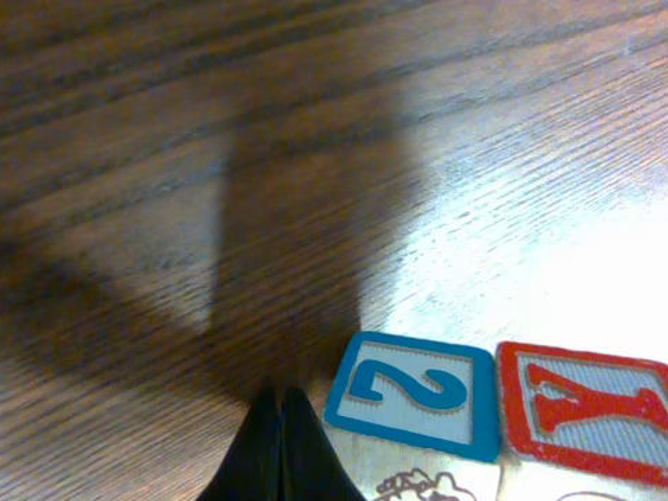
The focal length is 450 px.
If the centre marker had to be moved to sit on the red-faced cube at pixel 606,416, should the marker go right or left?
Right.
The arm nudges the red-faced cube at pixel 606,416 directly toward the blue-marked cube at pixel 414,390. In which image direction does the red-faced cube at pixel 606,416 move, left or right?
Left.
